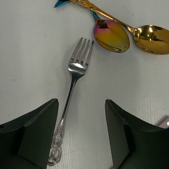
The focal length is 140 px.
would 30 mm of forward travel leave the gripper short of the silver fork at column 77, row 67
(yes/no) Yes
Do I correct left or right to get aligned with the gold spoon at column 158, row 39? Right
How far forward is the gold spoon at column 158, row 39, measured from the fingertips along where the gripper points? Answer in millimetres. 93 mm
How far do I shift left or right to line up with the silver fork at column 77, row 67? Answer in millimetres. 7 mm left
